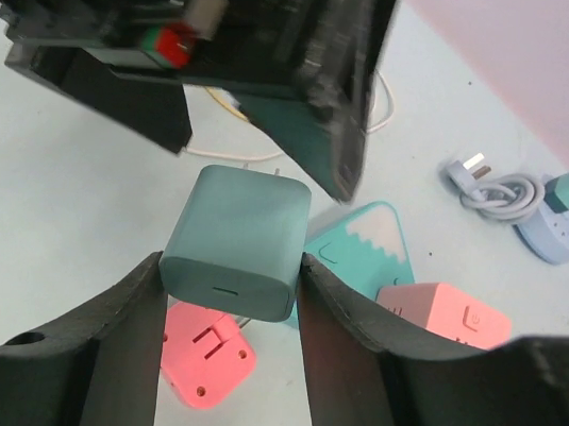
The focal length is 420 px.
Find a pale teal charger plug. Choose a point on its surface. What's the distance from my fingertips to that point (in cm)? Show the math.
Where the fingertips would meet: pixel (232, 263), depth: about 14.9 cm
Pale teal charger plug: pixel (232, 258), depth: about 12.3 cm
Forward = object depth - fingertip depth = 12.3 - 14.9 = -2.6 cm
Right of the fingertips: about 0.0 cm
Down from the fingertips: about -0.4 cm
Distance = sqrt(forward^2 + right^2 + down^2) = sqrt((-2.6)^2 + 0.0^2 + (-0.4)^2) = 2.6 cm
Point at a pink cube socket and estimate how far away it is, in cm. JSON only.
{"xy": [437, 308], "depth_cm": 24.6}
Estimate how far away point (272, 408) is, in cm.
27.8
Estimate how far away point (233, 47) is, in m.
0.078
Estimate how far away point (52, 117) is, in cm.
30.7
